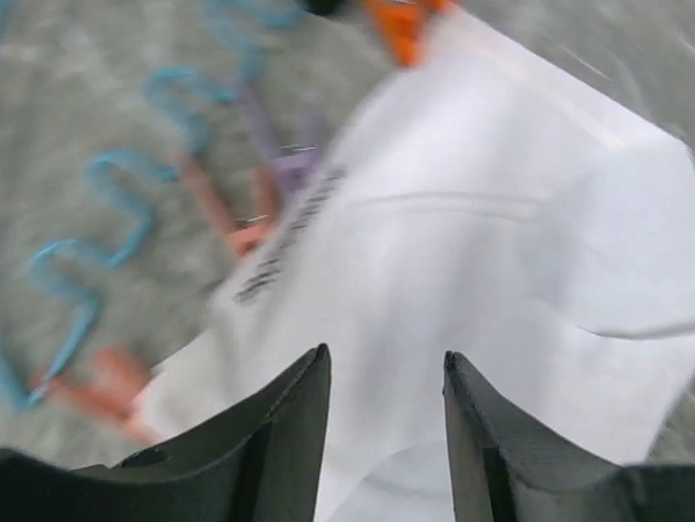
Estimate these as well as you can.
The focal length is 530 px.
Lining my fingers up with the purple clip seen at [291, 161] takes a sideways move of 5.4 centimeters to the left.
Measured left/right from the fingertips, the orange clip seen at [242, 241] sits 7.4 centimeters to the left.
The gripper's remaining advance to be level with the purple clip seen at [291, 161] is 13.7 centimeters.
